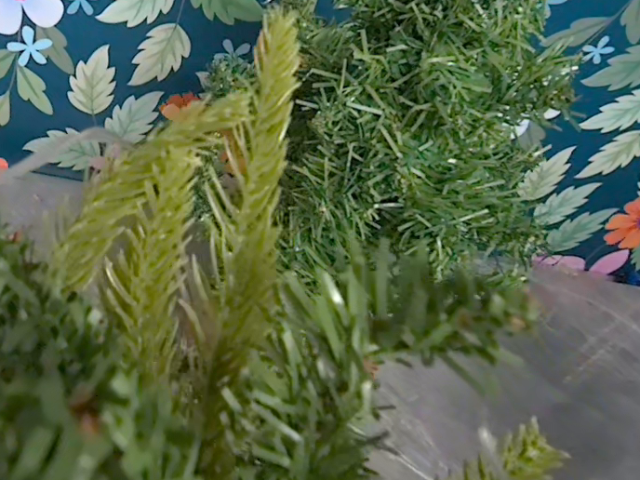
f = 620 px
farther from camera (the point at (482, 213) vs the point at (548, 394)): the point at (548, 394)
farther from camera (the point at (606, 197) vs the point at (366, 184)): the point at (606, 197)
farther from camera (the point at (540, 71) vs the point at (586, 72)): the point at (586, 72)
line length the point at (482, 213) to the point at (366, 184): 6 cm
